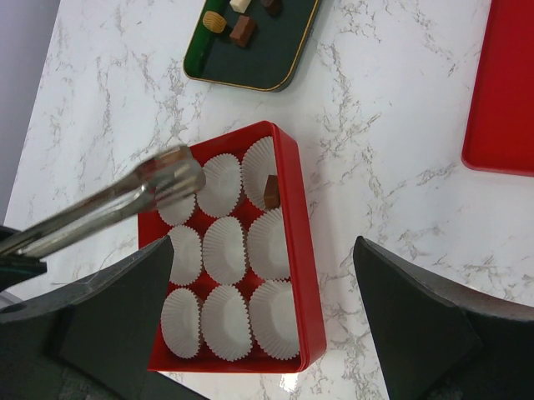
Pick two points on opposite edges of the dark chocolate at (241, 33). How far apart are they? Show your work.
True size ≈ 3.8 cm
Opposite edges: (236, 44), (249, 17)
Size in the image = √((249 − 236)² + (44 − 17)²) = 30 px
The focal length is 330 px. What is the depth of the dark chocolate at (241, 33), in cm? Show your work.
Depth = focal length × true size ÷ size in the image = 330 × 3.8 ÷ 30 = 41.8 cm
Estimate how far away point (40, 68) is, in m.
0.753
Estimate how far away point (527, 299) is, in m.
0.268
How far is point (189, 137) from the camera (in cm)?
47.3
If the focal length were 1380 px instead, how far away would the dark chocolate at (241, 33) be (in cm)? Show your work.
Depth = focal length × true size ÷ size in the image = 1380 × 3.8 ÷ 30 = 174.8 cm
